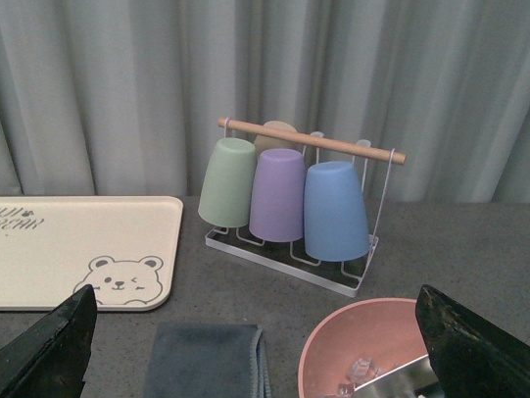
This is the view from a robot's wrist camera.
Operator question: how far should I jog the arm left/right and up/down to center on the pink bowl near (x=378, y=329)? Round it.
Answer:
About 14cm to the right and 21cm down.
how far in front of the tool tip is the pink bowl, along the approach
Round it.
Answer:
18cm.
